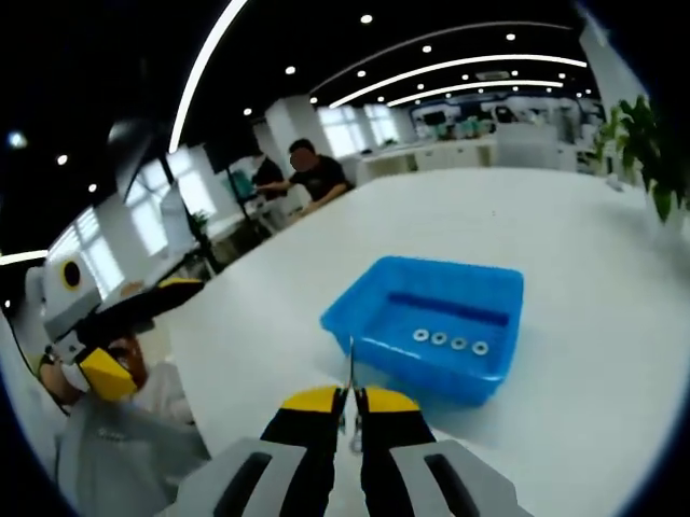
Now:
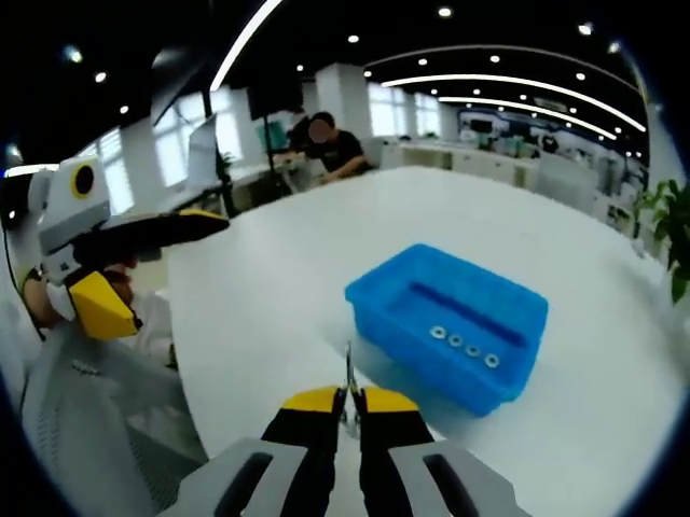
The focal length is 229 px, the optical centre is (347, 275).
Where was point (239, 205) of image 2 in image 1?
[224, 259]
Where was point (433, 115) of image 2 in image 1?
[387, 122]
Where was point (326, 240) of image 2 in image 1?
[305, 275]
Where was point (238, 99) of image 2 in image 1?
[198, 156]
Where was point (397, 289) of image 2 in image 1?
[374, 304]
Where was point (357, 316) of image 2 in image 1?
[339, 340]
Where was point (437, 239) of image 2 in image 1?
[408, 245]
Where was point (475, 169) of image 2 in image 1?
[439, 163]
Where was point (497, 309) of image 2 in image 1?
[475, 296]
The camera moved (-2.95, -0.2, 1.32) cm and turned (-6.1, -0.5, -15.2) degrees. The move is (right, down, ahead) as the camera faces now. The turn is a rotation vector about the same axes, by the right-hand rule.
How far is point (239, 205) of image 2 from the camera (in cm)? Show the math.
Match in image 1: (224, 259)
Lens distortion: too large to triangulate
Estimated depth ≈ 234.2 cm
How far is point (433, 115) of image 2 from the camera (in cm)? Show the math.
Match in image 1: (387, 122)
Lens distortion: too large to triangulate
Estimated depth ≈ 458.7 cm
